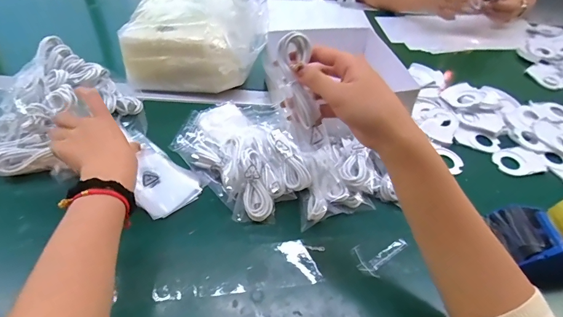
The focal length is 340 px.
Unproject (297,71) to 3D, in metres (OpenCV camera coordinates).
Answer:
(0.016, -0.085, 0.336)

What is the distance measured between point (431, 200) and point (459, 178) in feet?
0.867

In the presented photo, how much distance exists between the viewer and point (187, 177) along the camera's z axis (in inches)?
18.55

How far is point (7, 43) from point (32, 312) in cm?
233.5

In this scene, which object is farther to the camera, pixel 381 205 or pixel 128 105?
pixel 128 105

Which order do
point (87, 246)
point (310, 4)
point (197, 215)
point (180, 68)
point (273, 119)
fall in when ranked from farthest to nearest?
1. point (310, 4)
2. point (180, 68)
3. point (273, 119)
4. point (197, 215)
5. point (87, 246)

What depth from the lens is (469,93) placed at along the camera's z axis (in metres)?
0.623

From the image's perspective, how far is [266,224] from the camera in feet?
1.434

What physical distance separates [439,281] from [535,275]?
0.195 metres

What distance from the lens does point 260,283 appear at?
0.388m

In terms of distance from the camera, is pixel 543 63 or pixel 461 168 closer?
pixel 461 168

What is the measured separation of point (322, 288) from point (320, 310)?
23 millimetres

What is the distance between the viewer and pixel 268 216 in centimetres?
44.1

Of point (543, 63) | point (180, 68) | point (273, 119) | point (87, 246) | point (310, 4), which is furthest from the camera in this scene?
point (310, 4)

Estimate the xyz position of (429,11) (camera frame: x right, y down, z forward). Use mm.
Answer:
(400, -397, 924)

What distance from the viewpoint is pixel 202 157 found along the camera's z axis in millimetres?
485

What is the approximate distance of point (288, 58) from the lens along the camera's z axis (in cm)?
34.7

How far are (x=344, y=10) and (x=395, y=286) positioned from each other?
0.731 m

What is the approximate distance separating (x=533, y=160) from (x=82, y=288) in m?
0.633

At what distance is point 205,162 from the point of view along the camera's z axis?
1.585 feet

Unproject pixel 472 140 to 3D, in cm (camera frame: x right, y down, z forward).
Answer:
(32.1, -3.0, 57.5)

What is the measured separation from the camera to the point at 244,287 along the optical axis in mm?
389

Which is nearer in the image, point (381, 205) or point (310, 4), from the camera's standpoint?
point (381, 205)
